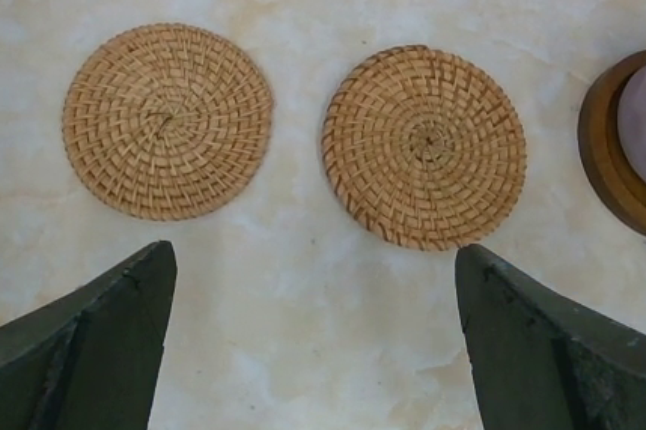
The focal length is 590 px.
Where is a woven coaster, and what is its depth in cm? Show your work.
Pixel: (422, 139)
Edge pixels: (335, 97), (516, 202)
Span in the image = √((516 - 335)² + (202 - 97)²) = 209 px
Real span ≈ 10.6 cm
Distance from the camera = focal length × real span / span in the image = 590 × 10.6 / 209 = 29.9 cm
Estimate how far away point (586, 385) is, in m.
0.078
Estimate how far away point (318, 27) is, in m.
0.309
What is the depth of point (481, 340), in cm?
12.8
